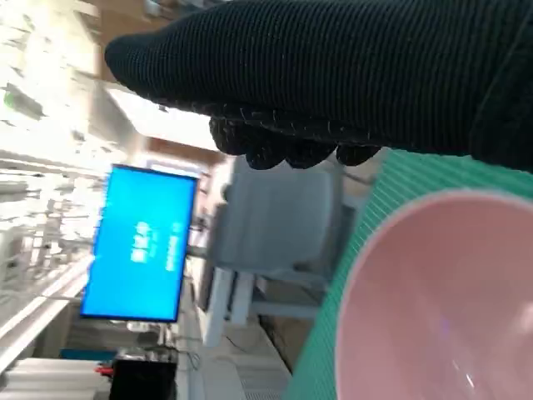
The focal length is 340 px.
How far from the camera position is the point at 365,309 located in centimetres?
23.0

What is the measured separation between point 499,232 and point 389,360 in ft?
0.363

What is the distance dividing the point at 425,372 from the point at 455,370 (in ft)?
0.058

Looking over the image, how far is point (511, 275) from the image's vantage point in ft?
0.550

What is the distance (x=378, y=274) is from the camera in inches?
8.88

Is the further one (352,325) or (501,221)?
(352,325)

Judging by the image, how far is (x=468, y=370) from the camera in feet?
0.614

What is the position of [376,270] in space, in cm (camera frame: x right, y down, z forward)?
(7.4, 4.8, 22.6)

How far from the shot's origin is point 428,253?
0.205 m

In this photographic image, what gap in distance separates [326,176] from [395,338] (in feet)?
2.521

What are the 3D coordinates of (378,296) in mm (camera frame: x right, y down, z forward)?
(77, 66, 227)

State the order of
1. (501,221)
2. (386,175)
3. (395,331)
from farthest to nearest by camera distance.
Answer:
(386,175), (395,331), (501,221)

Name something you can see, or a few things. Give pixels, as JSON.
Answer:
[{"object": "blue screen", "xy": [145, 243]}]

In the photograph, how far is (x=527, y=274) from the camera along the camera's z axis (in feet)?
0.525

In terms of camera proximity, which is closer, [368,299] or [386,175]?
[368,299]

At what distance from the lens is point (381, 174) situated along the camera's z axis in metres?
0.404

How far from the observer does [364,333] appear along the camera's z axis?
22.9 cm

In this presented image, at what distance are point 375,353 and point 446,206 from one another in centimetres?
11.4
